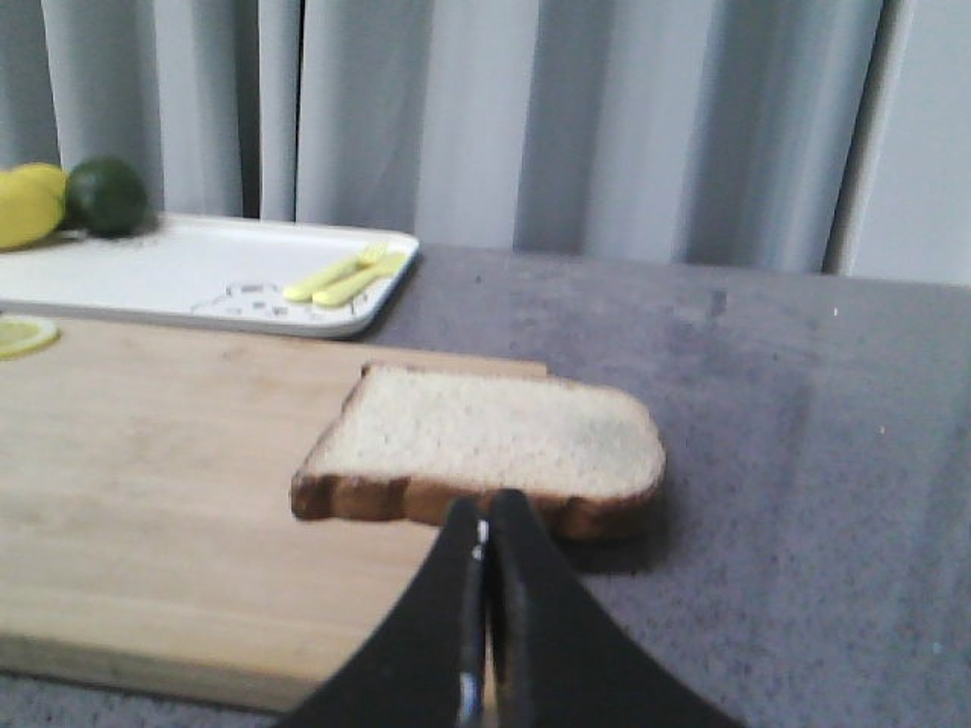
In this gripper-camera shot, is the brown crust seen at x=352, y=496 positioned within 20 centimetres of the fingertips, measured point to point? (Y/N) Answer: Y
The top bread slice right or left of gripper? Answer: left
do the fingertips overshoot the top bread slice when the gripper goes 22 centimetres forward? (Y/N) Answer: Y
